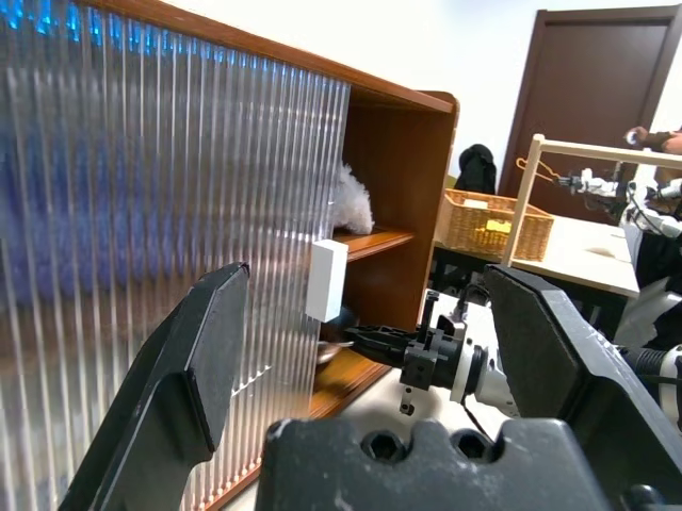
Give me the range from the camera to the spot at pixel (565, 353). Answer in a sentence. The depth is 7.3 cm.
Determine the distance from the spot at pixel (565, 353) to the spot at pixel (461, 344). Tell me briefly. Roughly 34.7 cm in a straight line.
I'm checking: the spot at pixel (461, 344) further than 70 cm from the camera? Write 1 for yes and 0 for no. 0
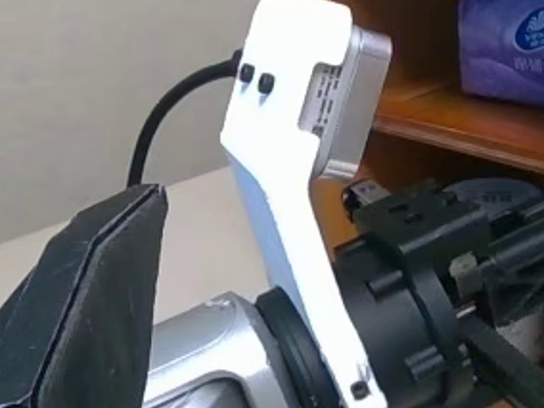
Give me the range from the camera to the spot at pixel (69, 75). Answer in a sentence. The depth is 73.8 cm.
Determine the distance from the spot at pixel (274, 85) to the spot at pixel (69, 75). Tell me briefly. Roughly 58.8 cm in a straight line.
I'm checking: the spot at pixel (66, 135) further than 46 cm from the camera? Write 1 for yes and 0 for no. 1
